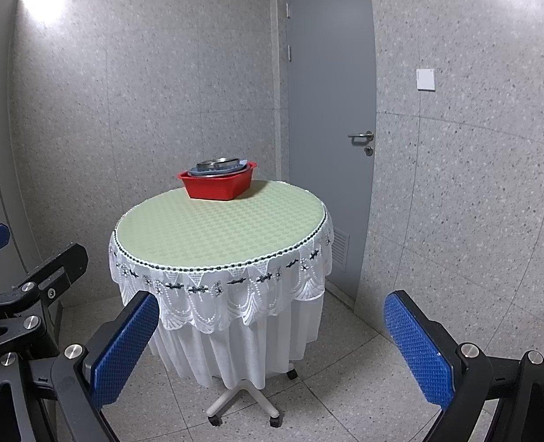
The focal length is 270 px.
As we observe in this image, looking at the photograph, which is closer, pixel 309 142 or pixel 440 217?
pixel 440 217

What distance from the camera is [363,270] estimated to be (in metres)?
1.58

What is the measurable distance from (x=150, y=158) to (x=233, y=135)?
23.53 inches

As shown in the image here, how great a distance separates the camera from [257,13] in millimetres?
1587

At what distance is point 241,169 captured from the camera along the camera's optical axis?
87.2 cm

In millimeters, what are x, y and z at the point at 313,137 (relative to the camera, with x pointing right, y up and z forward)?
(279, 552, 1770)

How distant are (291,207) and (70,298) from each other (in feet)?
5.89

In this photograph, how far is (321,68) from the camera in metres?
1.51

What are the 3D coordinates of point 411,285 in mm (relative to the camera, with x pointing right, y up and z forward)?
(718, -335, 1274)

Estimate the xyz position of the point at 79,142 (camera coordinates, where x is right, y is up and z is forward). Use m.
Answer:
(-1.147, 0.461, 1.313)

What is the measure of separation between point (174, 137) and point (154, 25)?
2.508ft

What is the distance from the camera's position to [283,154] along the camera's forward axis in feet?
6.92

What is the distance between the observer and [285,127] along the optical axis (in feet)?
6.64

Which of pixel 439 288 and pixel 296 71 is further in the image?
pixel 296 71

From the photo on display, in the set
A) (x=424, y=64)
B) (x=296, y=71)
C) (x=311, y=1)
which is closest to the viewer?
(x=424, y=64)

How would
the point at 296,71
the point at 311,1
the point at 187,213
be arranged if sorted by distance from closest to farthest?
the point at 187,213 → the point at 311,1 → the point at 296,71

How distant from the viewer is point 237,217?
2.391ft

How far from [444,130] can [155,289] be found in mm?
1159

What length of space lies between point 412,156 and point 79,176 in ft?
6.00

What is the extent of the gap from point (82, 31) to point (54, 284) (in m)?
1.80

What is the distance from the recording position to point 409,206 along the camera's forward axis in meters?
1.21

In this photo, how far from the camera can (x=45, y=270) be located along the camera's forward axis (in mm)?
106

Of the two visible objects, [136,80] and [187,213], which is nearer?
[187,213]
